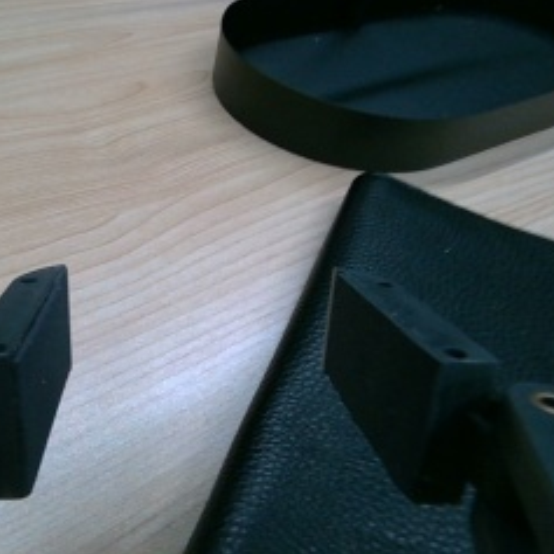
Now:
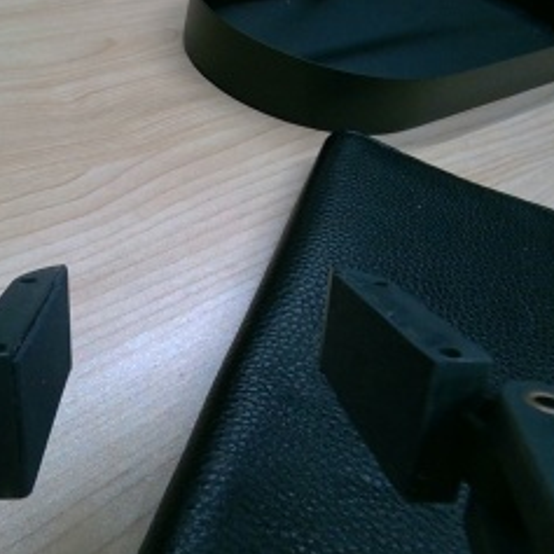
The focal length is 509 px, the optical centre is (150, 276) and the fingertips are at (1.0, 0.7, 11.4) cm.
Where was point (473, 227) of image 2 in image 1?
[504, 272]
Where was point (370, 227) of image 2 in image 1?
[397, 272]
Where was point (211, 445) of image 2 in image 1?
[233, 496]
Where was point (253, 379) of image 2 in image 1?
[276, 430]
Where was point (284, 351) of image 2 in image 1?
[307, 401]
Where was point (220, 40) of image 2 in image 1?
[245, 82]
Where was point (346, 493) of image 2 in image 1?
[369, 549]
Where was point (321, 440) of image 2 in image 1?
[344, 494]
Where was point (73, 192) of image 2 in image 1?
[104, 236]
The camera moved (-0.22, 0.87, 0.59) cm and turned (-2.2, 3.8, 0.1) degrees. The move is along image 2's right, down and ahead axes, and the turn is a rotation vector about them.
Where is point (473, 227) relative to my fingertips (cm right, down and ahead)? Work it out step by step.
Same point in image 1: (504, 272)
Lens distortion: small
Corrected for the turn = (504, 272) rotated by (2.2, -3.8, -0.1) degrees = (456, 252)
Disparity in y = 252 - 227 = 25 px
Pixels from centre = 252 - 276 = -24 px
Depth = (focal length * move down - pixels from centre * move ahead) / disparity = (509 * 0.87 - (-24) * 0.59) / 25 = (442.83 - (-14.16)) / 25 = 456.99 / 25 = 18.3 cm
Right of the camera = (x - centre x) * depth / focal length = (473 - 150) * 18.3 / 509 = 11.6 cm
Down from the camera = (y - centre y) * depth / focal length = (227 - 276) * 18.3 / 509 = -1.8 cm
Offset = (right, down, depth) - fingertips = (11.6, -1.8, 18.3) - (1.0, 0.7, 11.4) = (10.6, -2.5, 6.9) cm
If I closed now, would that point be between the fingertips? no
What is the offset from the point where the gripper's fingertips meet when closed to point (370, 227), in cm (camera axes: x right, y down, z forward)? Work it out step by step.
Same point in image 1: (397, 272)
Lens distortion: small
Corrected for the turn = (397, 272) rotated by (2.2, -3.8, -0.1) degrees = (357, 252)
Disparity in y = 252 - 227 = 25 px
Pixels from centre = 252 - 276 = -24 px
Depth = (focal length * move down - pixels from centre * move ahead) / disparity = (509 * 0.87 - (-24) * 0.59) / 25 = (442.83 - (-14.16)) / 25 = 456.99 / 25 = 18.3 cm
Right of the camera = (x - centre x) * depth / focal length = (370 - 150) * 18.3 / 509 = 7.9 cm
Down from the camera = (y - centre y) * depth / focal length = (227 - 276) * 18.3 / 509 = -1.8 cm
Offset = (right, down, depth) - fingertips = (7.9, -1.8, 18.3) - (1.0, 0.7, 11.4) = (6.9, -2.5, 6.9) cm
If I closed now, would that point be between the fingertips? no
